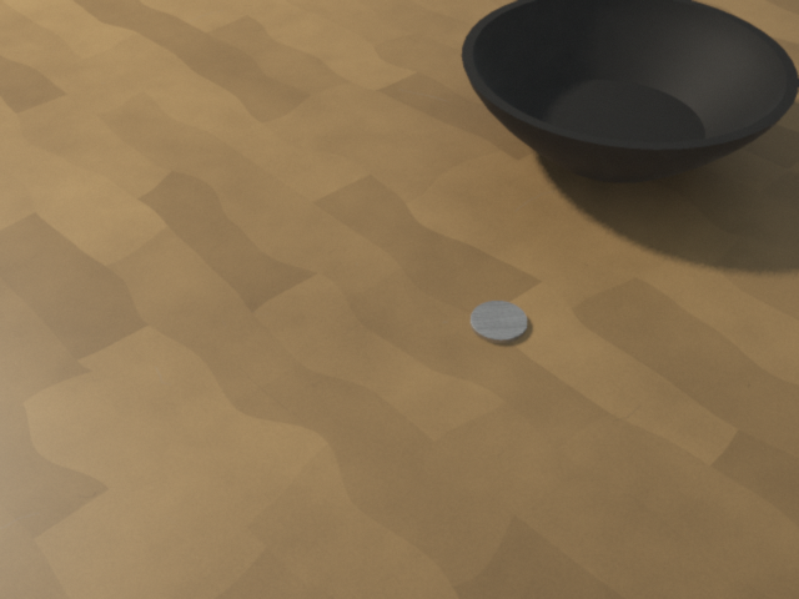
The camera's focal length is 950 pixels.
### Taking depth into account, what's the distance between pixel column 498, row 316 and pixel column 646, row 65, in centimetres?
17 centimetres.

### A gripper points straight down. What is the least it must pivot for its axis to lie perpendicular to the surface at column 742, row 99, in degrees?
48°.

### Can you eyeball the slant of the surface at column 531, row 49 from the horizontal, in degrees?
48°.

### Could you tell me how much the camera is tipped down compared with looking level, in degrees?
42°.

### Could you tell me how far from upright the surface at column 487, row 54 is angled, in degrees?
34°.

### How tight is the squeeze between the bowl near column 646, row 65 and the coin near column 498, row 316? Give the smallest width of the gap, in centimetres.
6 centimetres.

